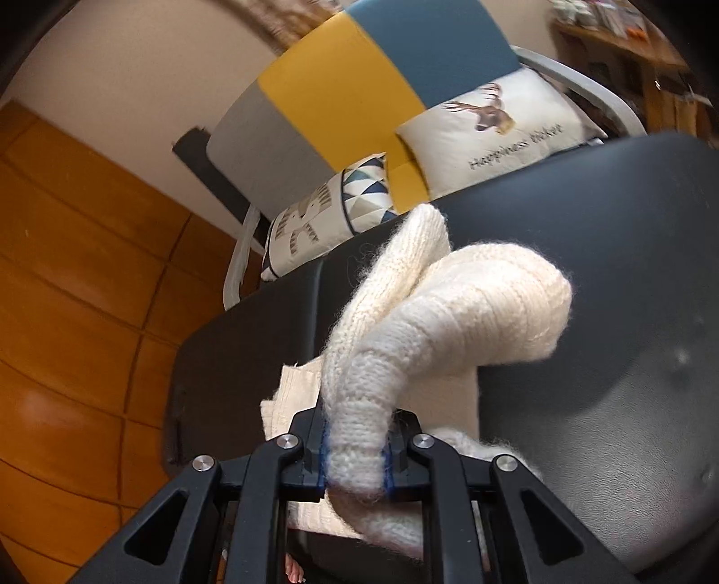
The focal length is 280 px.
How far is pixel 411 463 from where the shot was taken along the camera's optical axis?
0.233 ft

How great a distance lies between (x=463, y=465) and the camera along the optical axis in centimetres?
6.7

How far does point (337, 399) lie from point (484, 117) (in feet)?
2.293

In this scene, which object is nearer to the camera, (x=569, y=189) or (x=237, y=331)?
(x=569, y=189)

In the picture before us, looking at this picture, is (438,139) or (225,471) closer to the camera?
(225,471)

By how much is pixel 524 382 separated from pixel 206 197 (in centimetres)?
159.9

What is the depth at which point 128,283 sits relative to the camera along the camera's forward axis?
94.5 centimetres

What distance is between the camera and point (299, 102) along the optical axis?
0.661m

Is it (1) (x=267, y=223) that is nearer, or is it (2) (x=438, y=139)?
(2) (x=438, y=139)

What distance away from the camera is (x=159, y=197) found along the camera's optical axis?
116.5 centimetres

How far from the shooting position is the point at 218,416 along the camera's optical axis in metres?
0.556

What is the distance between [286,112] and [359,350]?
91.2 centimetres

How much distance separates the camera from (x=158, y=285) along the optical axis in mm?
1084

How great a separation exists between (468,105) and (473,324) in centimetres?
70.8

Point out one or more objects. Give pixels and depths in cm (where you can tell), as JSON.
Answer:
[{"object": "sweater", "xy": [450, 310], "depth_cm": 8.6}, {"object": "counter", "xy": [607, 279]}, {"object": "headboard", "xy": [342, 90], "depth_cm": 61.9}]

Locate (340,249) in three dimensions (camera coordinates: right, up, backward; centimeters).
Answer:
(-2.2, 11.3, -48.6)

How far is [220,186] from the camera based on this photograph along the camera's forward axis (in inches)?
40.57

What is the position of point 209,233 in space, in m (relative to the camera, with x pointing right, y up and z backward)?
(-0.842, 0.467, -1.420)
